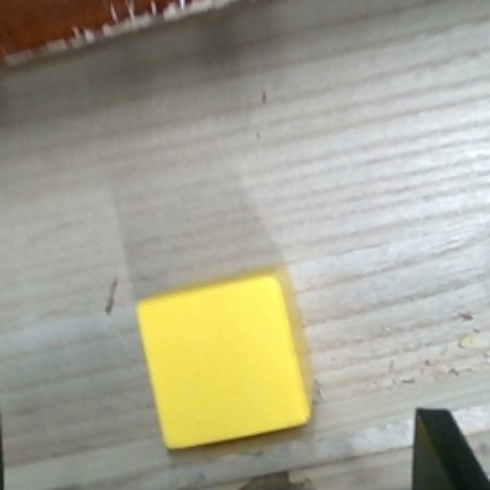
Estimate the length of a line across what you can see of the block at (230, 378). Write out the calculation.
Real size ~ 5.1 cm
Endpoints: (210, 283), (243, 437)
Apparent size = sqrt((243 - 210)**2 + (437 - 283)**2) = 157 px
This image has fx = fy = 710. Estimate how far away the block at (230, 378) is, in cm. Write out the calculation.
Distance = focal length * real size / apparent size = 710 * 5.1 / 157 = 23.1 cm
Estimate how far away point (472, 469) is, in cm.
12.1
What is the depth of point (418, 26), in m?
0.277
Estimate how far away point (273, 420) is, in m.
0.225
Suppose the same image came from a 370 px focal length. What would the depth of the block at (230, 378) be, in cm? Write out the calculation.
Distance = focal length * real size / apparent size = 370 * 5.1 / 157 = 12.0 cm
